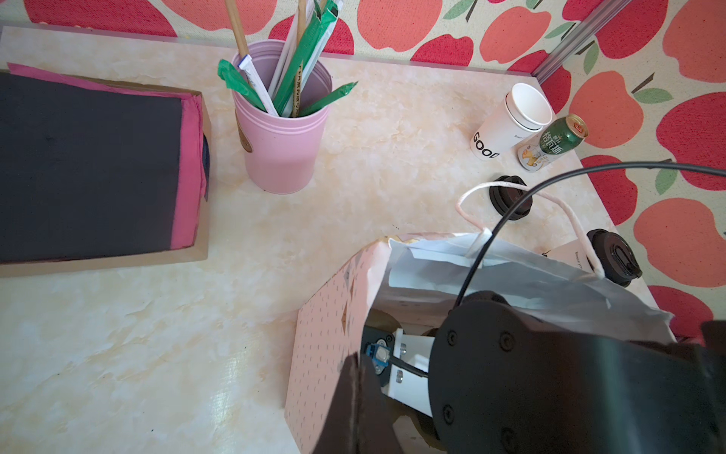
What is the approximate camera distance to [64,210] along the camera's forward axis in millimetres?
268

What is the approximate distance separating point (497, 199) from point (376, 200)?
259 millimetres

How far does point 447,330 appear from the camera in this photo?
120 millimetres

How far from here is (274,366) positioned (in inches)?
12.40

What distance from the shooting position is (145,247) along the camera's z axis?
0.28 meters

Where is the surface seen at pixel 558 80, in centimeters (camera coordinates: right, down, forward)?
(59.9, -39.4, 75.7)

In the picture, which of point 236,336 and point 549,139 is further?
point 549,139

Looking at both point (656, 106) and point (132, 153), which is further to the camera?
point (656, 106)

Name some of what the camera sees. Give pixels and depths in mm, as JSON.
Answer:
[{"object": "napkin box", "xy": [89, 165], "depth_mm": 290}]

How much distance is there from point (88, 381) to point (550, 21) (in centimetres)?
106.4

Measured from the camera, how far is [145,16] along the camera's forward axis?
416 millimetres

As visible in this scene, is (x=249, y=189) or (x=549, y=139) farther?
(x=549, y=139)

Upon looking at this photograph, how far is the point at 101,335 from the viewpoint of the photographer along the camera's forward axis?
0.907 ft

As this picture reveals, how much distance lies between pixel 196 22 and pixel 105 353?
487 mm

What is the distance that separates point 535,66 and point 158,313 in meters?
1.06

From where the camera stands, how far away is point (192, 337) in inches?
11.80

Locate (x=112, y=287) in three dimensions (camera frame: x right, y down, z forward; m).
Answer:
(-0.283, 0.071, 0.293)

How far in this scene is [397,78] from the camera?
563 mm
